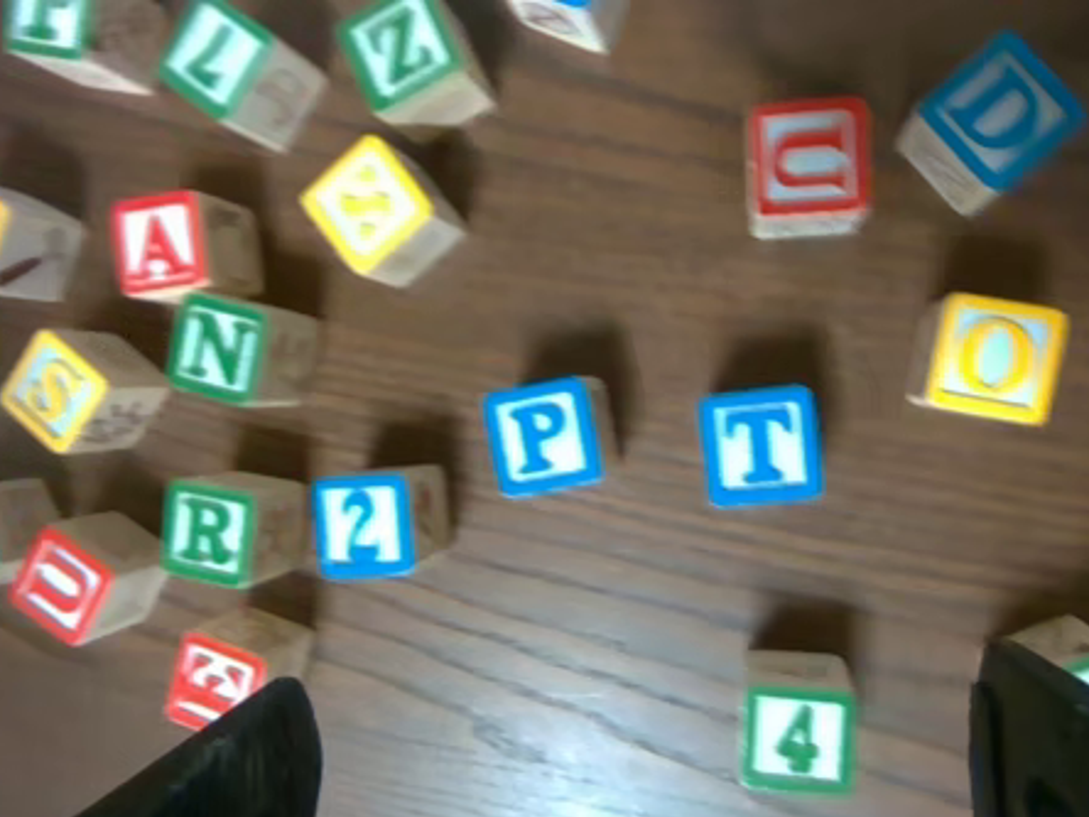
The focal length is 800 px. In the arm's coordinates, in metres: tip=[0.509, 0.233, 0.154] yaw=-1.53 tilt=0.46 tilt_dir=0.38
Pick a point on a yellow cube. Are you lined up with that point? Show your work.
Yellow cube: at (992, 342)
Spot straight below the gripper: (705, 551)
Error right in the image ≈ 0.076 m
Error up in the image ≈ 0.060 m
Image right, in the arm's axes = (cos(yaw), sin(yaw)) = (cos(-1.53), sin(-1.53)) = (0.041, -0.999)
Image up, in the arm's axes = (-sin(yaw), cos(yaw)) = (0.999, 0.041)
Move = error right × image right + error up × image up = 0.076 × (0.041, -0.999) + 0.060 × (0.999, 0.041) = (0.063, -0.073) m
Goal = tip + move = (0.509, 0.233) + (0.063, -0.073) = (0.572, 0.160) m
Distance to move = √(0.063² + (-0.073)²) = 0.096 m
Lined up (within 0.02 m)? 0.096 ≥ 0.02, so no
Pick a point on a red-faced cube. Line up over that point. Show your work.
Red-faced cube: at (808, 180)
Spot straight below the gripper: (705, 551)
Error right in the image ≈ 0.029 m
Error up in the image ≈ 0.103 m
Image right, in the arm's axes = (cos(yaw), sin(yaw)) = (cos(-1.53), sin(-1.53)) = (0.041, -0.999)
Image up, in the arm's axes = (-sin(yaw), cos(yaw)) = (0.999, 0.041)
Move = error right × image right + error up × image up = 0.029 × (0.041, -0.999) + 0.103 × (0.999, 0.041) = (0.104, -0.025) m
Goal = tip + move = (0.509, 0.233) + (0.104, -0.025) = (0.613, 0.208) m
Distance to move = √(0.104² + (-0.025)²) = 0.107 m
Lined up to begin with (within 0.02 m)? 0.107 ≥ 0.02, so no
